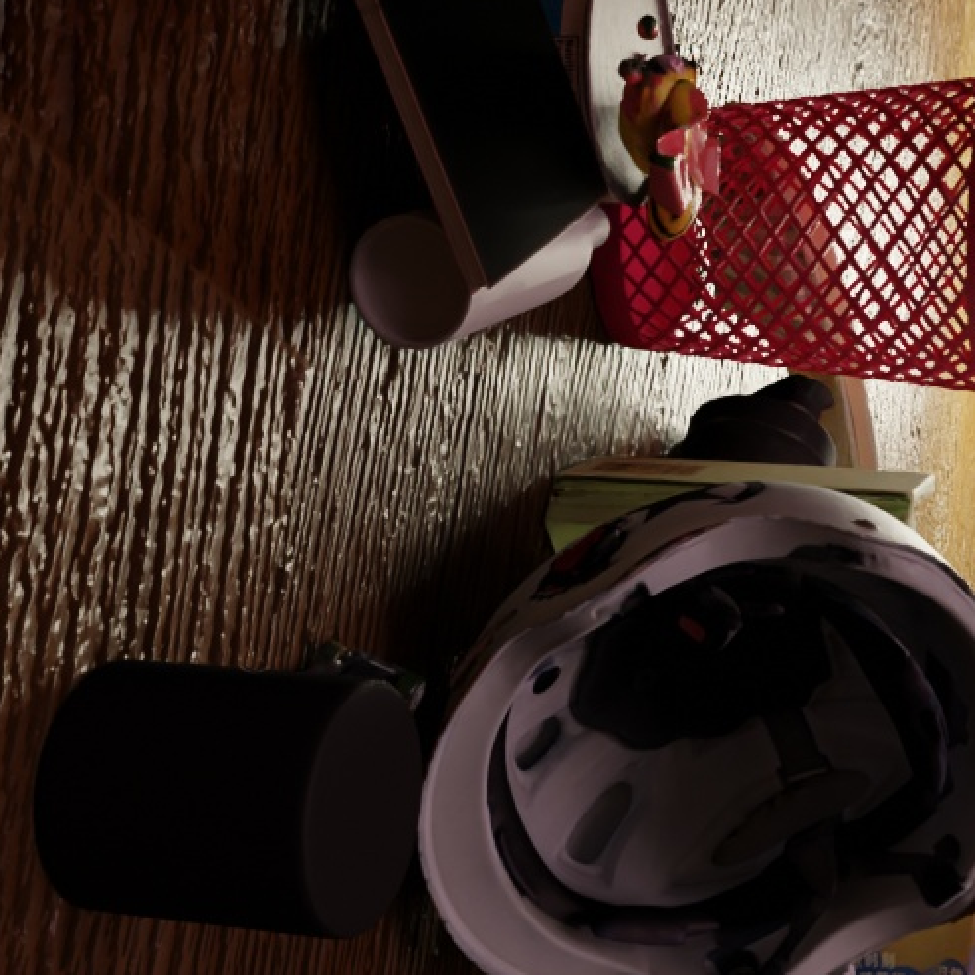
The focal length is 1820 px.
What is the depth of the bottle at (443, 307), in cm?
78.1
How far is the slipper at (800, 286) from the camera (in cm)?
113.9
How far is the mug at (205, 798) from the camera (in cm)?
57.1
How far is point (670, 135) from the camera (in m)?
0.84
